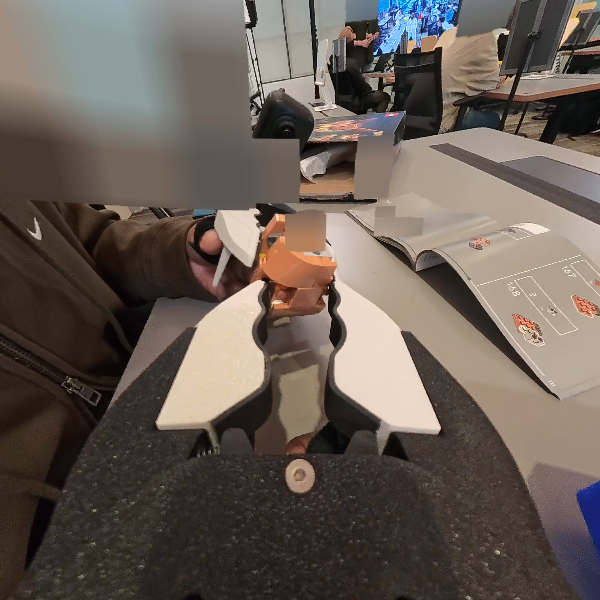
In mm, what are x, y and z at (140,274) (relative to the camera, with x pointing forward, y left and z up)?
(286, 182, 29)

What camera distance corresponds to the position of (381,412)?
66mm

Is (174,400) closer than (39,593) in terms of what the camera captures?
No

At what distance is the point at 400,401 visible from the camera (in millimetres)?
69

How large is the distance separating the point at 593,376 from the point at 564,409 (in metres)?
0.039

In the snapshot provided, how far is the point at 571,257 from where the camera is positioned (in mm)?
237

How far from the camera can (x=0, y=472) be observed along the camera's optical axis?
0.449 ft

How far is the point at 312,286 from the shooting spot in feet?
0.410

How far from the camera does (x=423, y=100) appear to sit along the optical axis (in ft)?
6.110

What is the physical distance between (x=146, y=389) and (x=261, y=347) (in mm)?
41

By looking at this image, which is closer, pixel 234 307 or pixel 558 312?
pixel 234 307

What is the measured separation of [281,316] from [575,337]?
0.236m

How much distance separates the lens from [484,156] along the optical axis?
1.749 feet

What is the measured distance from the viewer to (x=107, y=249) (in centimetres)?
28.8

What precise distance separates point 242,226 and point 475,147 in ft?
2.252

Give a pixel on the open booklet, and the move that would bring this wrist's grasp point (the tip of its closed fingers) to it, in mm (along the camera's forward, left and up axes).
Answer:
[506,292], offset (76, -181, -2)

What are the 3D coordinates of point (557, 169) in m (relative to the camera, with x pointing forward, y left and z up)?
(0.441, -0.450, 0.228)

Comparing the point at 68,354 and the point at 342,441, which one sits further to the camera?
the point at 68,354
